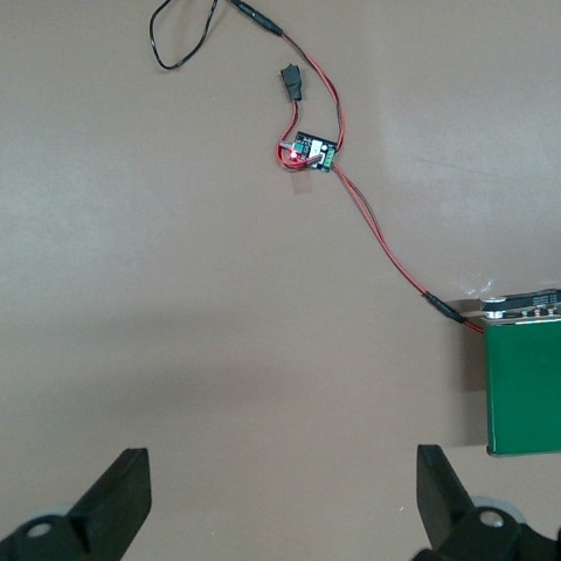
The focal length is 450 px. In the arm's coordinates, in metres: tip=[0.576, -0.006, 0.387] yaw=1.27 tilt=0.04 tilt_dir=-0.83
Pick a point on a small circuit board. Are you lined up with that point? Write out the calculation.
Small circuit board: at (306, 145)
Where the gripper would land: (313, 296)
Gap right in the picture ~ -0.004 m
Gap up in the picture ~ 0.179 m
Picture right, in the arm's axes = (cos(yaw), sin(yaw)) = (cos(1.27), sin(1.27)) = (0.296, 0.955)
Picture up, in the arm's axes = (-sin(yaw), cos(yaw)) = (-0.955, 0.296)
Move = gap right * picture right + gap up * picture up = -0.004 * (0.296, 0.955) + 0.179 * (-0.955, 0.296) = (-0.172, 0.049) m
New position = tip + move = (0.576, -0.006) + (-0.172, 0.049) = (0.404, 0.043) m
Length of the move = sqrt((-0.172)**2 + 0.049**2) = 0.179 m
Lined up (within 0.02 m)? 0.179 >= 0.02, so no
